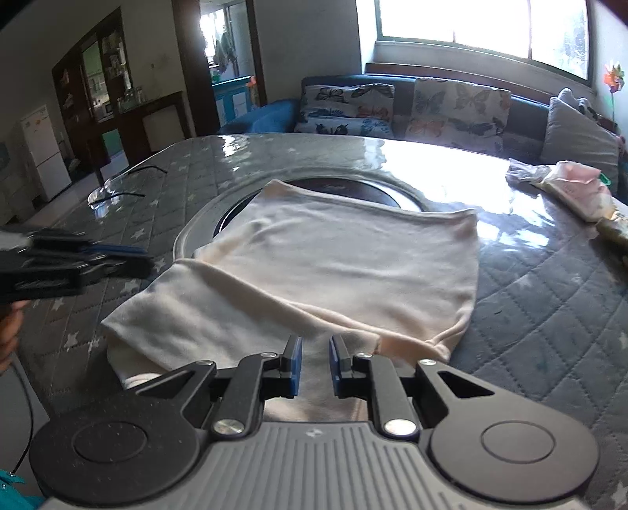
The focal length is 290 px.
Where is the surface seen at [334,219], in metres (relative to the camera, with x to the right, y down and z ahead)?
(0.023, -0.062, 0.344)

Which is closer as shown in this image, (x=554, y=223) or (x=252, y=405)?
(x=252, y=405)

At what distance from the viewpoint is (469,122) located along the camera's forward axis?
54.63 inches

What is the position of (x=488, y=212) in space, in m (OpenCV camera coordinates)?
(0.237, -0.080, 0.340)

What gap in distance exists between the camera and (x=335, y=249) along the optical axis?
30.2 cm

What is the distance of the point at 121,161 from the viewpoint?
323.2 centimetres

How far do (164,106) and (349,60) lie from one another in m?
1.84

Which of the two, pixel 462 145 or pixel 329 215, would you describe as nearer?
pixel 329 215

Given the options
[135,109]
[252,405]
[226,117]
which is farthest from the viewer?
[226,117]

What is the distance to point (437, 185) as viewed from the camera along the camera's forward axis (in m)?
0.40

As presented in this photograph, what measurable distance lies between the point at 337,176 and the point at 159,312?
336 mm

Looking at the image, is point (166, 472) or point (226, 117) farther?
point (226, 117)

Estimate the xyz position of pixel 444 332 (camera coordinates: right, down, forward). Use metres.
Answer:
(0.095, 0.044, 0.195)

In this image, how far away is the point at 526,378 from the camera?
0.558ft

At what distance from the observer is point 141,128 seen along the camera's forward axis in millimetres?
2562

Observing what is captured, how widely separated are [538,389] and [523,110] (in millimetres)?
1913

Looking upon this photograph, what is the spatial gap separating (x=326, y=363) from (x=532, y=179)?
48.9 cm

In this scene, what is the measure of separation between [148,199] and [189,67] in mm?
2570

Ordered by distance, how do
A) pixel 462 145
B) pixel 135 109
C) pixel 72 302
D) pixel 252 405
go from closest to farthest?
pixel 252 405 < pixel 72 302 < pixel 462 145 < pixel 135 109

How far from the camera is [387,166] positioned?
0.46 meters

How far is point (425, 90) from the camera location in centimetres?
143.0

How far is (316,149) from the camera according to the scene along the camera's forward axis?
54.9 centimetres

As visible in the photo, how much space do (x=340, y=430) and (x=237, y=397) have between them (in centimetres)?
2.8
